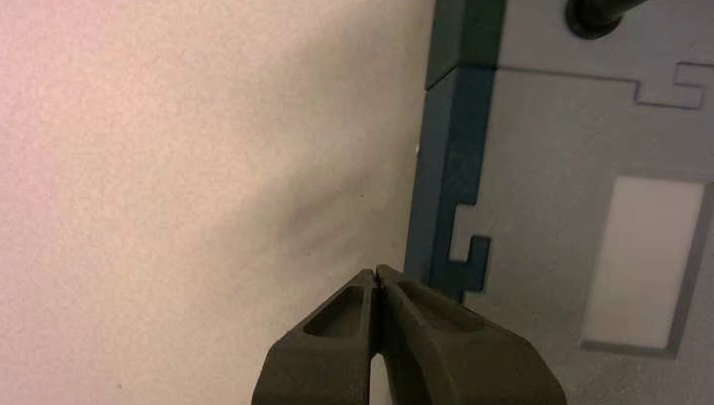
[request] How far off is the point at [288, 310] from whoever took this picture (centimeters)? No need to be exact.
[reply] ~21 cm
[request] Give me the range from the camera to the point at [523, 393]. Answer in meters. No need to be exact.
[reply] ~0.07 m
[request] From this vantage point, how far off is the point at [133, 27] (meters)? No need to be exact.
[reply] ~0.18 m
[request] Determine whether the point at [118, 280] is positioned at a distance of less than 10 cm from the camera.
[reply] No
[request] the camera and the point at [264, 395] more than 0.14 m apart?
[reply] No
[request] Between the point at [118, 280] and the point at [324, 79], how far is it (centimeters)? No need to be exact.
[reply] ~14 cm
